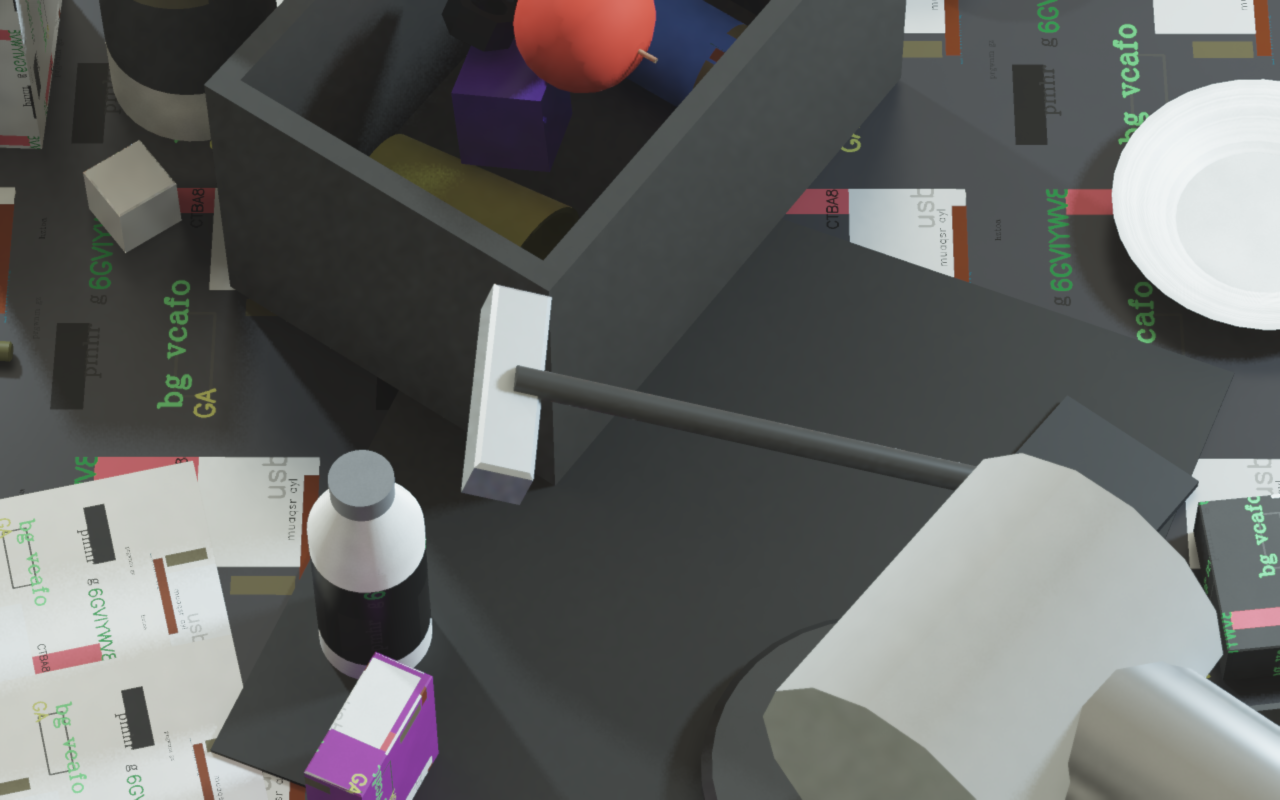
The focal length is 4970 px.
Of the box near (378, 737) and the point at (1125, 717), which has the smaller depth? -> I'd say the point at (1125, 717).
The block near (132, 196) is how far from the bottle near (369, 566)? -> About 0.29 metres.
What's the depth to the bottle near (369, 566)? -> Approximately 2.27 metres.
The point at (219, 652) — depth? -> The point at (219, 652) sits about 2.36 metres away.
What's the depth of the block near (132, 196) in this frame? -> Around 2.46 metres.
Camera distance of the point at (135, 771)? -> About 2.33 metres from the camera.
Compute the depth of the point at (455, 455) in camera coordinates. -> It's about 2.42 metres away.
Find the real distance, not the image one, between the box near (378, 737) and the point at (944, 51). -> Straight line: 0.53 metres.
